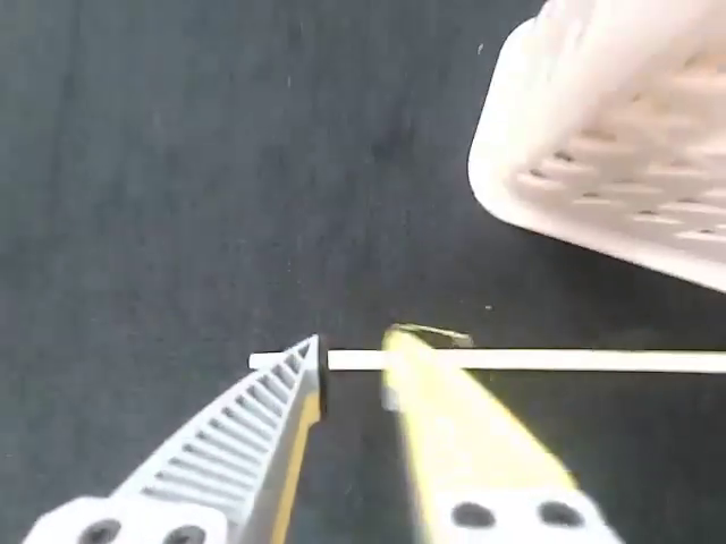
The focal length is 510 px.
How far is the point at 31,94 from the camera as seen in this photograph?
16.2 centimetres

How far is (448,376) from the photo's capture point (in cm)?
11.3

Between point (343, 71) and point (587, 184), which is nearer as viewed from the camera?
point (587, 184)

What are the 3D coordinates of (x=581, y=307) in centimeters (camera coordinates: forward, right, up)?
(16.7, 7.5, -1.3)

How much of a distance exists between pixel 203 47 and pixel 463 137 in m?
0.089

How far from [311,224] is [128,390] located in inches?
2.93

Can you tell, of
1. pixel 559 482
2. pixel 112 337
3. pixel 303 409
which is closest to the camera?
pixel 559 482

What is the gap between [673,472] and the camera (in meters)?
0.165

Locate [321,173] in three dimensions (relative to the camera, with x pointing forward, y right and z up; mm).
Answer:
(165, -9, 30)

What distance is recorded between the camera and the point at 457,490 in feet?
0.258

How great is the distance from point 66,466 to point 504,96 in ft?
0.574

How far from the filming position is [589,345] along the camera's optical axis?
0.546 feet

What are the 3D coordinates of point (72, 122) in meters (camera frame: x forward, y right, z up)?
(0.162, -0.087, 0.045)

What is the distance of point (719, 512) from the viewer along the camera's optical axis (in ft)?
0.542

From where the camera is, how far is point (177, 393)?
0.512 feet

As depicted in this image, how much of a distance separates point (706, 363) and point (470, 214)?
0.300 ft

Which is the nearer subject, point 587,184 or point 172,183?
point 587,184

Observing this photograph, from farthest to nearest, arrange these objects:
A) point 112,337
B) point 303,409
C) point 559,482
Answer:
point 112,337 → point 303,409 → point 559,482

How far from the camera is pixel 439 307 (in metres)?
0.164

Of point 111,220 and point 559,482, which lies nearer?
point 559,482

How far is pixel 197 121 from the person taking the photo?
0.164m

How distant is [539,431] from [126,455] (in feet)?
0.414
